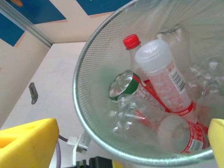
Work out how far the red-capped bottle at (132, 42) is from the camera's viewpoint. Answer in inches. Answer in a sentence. The estimated depth of the red-capped bottle at (132, 42) from the camera is 11.8 inches.
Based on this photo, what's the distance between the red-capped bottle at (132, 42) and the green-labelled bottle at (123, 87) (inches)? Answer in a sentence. In the real scene, the red-capped bottle at (132, 42) and the green-labelled bottle at (123, 87) are separated by 3.5 inches, point to point.
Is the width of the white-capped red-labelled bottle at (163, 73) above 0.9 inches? Yes
